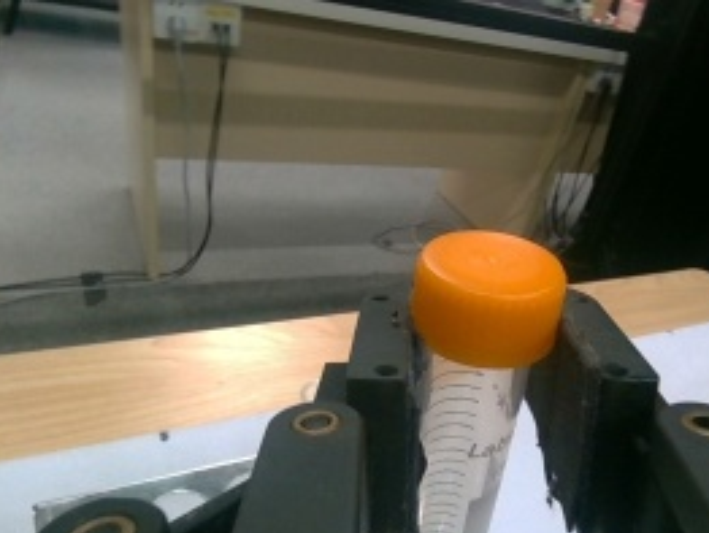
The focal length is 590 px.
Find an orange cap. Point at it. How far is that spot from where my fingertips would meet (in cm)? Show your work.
Where the fingertips would meet: pixel (465, 334), depth: about 11.2 cm
Orange cap: pixel (485, 293), depth: about 8.7 cm
Forward = object depth - fingertip depth = 8.7 - 11.2 = -2.5 cm
Right of the fingertips: about 0.1 cm
Down from the fingertips: about -0.7 cm
Distance = sqrt(forward^2 + right^2 + down^2) = sqrt((-2.5)^2 + 0.1^2 + (-0.7)^2) = 2.6 cm
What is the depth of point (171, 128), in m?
1.339
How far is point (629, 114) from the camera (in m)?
1.382
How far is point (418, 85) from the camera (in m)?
1.528
